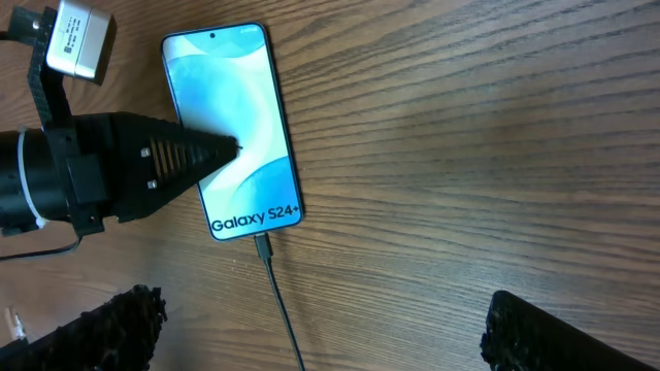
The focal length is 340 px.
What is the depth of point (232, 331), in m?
0.375
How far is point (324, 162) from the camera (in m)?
0.257
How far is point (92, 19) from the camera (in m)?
0.187
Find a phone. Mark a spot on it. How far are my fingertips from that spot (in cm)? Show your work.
Where the fingertips would meet: at (326, 306), depth ≈ 9.5 cm
Phone: at (219, 57), depth ≈ 23.9 cm
Ahead = object depth - fingertip depth = 23.9 - 9.5 = 14.4 cm
Right of the fingertips ≈ -7.7 cm
Down from the fingertips ≈ -12.6 cm
Straight-line distance = sqrt(ahead^2 + right^2 + down^2) = sqrt(14.4^2 + (-7.7)^2 + (-12.6)^2) = 20.6 cm
